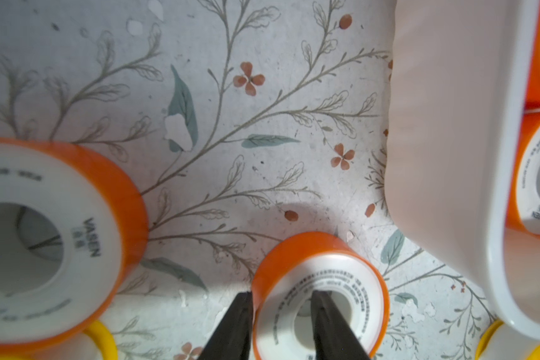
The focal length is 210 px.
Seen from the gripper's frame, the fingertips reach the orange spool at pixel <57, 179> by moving 8.1 cm to the left, 5.6 cm up and 0.5 cm forward.
